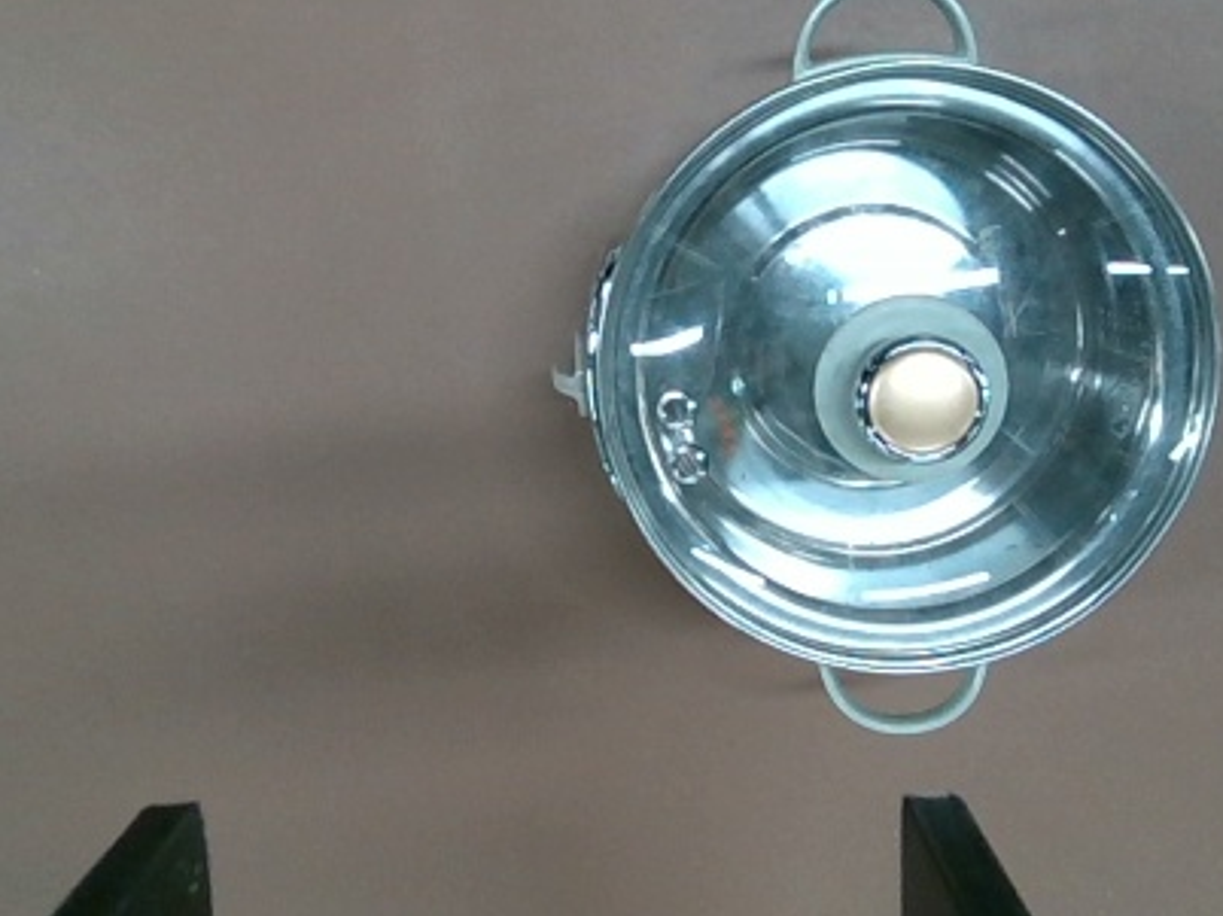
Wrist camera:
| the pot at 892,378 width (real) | 10 inches |
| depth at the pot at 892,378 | 16 inches |
